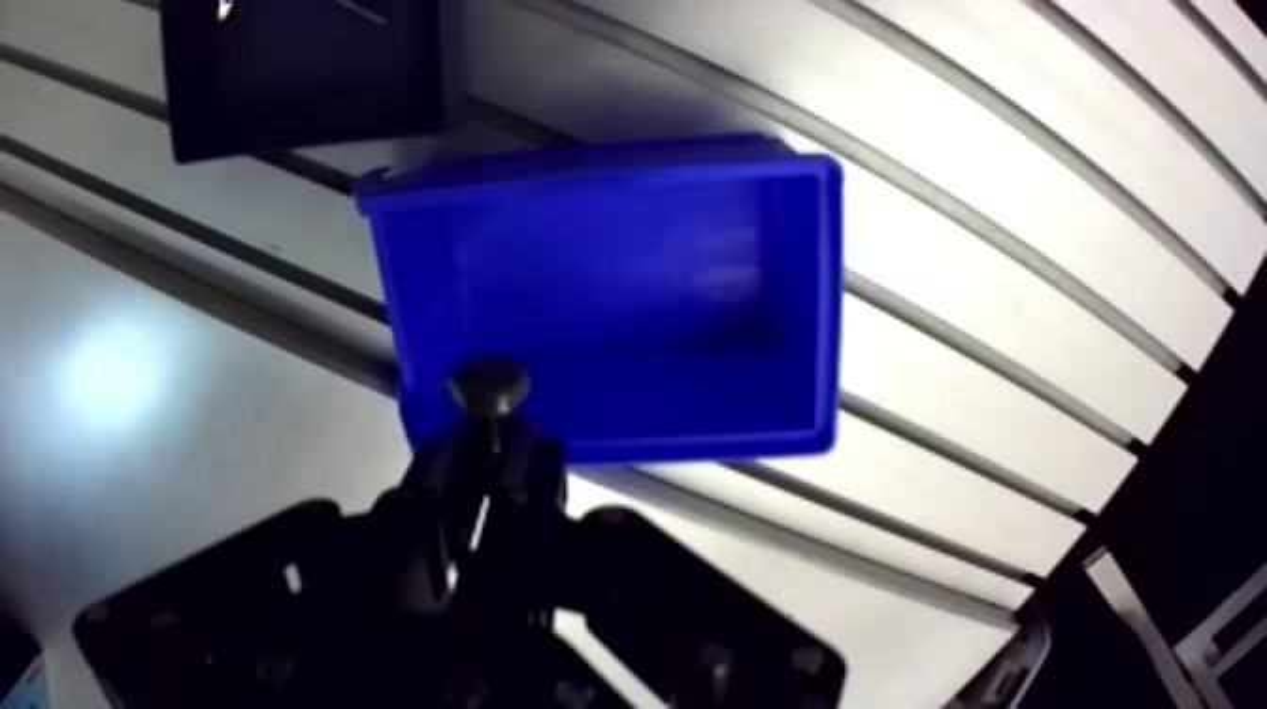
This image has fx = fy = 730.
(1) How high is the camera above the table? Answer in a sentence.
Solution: The camera is at 11.3 inches.
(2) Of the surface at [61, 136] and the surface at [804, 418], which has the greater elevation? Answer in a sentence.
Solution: It's the surface at [804, 418].
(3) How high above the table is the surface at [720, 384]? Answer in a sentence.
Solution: Its height is 1.4 inches.
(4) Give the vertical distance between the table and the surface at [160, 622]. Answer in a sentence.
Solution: Its height is 8.7 inches.
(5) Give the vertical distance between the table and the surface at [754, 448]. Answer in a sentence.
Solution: It's 2.9 inches up.
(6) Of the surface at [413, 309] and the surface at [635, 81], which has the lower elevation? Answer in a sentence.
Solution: The surface at [635, 81] is lower.
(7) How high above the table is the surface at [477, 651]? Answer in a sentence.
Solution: Its height is 8.8 inches.
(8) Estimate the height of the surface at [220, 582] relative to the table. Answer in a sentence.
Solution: Its height is 8.3 inches.
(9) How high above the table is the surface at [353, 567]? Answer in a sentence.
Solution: It's 8.1 inches up.
